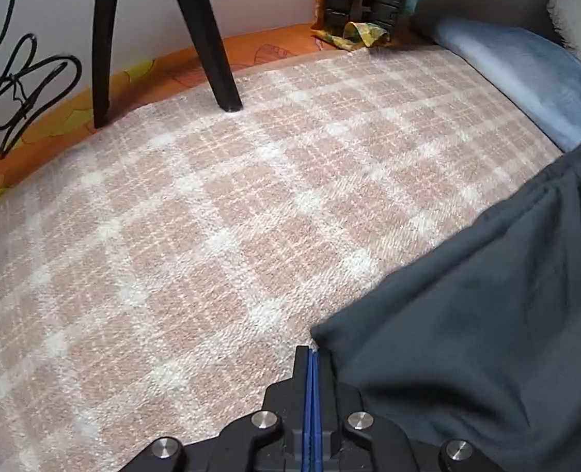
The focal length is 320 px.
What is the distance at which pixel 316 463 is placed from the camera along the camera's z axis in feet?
0.193

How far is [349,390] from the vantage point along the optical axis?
87mm

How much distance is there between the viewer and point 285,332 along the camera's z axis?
5.03 inches

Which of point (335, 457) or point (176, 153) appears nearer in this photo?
point (335, 457)

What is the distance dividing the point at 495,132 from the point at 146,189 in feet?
0.889

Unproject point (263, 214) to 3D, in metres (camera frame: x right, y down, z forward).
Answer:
(-0.013, -0.011, 0.157)

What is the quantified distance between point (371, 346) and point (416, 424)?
36mm

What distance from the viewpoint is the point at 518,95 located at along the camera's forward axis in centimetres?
25.0

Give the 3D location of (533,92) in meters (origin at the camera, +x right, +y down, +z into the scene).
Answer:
(0.258, -0.168, 0.242)

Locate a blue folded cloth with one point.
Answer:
(529, 77)

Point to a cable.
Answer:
(23, 82)

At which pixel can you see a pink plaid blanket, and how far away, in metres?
(188, 237), 0.147 metres

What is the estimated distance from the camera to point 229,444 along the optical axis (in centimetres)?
5.9

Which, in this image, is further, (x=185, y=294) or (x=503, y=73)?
(x=503, y=73)

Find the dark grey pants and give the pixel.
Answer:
(519, 320)

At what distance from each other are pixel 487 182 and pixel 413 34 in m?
0.247

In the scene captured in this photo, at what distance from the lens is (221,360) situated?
0.120 metres

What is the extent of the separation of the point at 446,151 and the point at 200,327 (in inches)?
7.51

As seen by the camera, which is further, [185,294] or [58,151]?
[58,151]

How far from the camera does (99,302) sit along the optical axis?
0.417ft

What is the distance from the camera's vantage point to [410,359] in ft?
0.336
